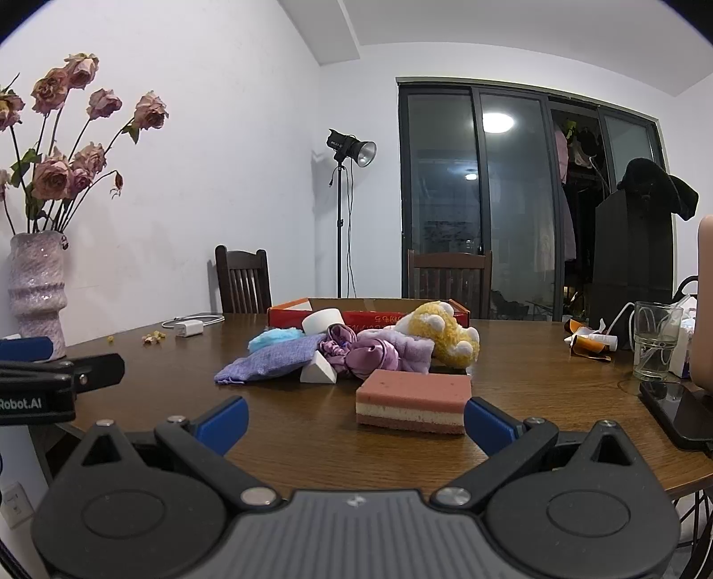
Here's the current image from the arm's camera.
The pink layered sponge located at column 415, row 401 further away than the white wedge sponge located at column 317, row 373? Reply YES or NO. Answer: NO.
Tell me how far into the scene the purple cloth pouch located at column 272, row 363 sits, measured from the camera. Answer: That's 38.0 cm.
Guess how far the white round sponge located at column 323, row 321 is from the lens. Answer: Somewhere near 46.2 cm.
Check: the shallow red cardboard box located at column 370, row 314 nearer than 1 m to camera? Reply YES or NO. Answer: YES.
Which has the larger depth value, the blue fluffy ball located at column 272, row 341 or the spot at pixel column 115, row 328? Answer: The spot at pixel column 115, row 328 lies farther out.
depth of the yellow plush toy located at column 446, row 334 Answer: Its depth is about 40.8 cm.
